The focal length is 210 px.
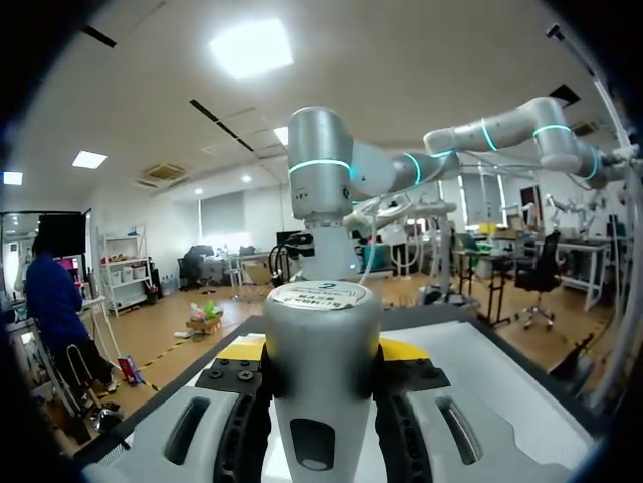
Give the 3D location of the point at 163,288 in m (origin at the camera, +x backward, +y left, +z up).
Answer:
(-3.847, 3.834, -0.916)

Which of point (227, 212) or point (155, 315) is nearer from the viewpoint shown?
point (155, 315)

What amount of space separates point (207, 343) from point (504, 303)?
11.900 ft

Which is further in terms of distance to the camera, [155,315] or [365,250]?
[155,315]

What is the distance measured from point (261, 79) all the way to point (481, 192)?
4656 mm

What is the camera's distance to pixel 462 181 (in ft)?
12.96

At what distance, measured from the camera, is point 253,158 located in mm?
3627

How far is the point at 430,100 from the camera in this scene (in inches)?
78.79

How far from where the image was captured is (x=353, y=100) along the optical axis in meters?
2.14

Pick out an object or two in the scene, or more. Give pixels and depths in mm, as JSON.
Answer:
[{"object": "probe", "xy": [322, 373], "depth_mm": 70}]

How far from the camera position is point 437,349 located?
0.35 meters

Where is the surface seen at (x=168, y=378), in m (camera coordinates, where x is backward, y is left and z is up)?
(-1.149, 1.323, -1.082)

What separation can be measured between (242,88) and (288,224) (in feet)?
11.99

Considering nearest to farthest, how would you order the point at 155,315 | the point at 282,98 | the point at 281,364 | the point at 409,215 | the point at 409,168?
the point at 281,364, the point at 409,168, the point at 409,215, the point at 282,98, the point at 155,315

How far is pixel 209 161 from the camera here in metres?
3.26

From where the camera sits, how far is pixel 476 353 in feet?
0.98

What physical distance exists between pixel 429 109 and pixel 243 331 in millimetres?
3217

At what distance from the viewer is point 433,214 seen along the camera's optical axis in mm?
1753
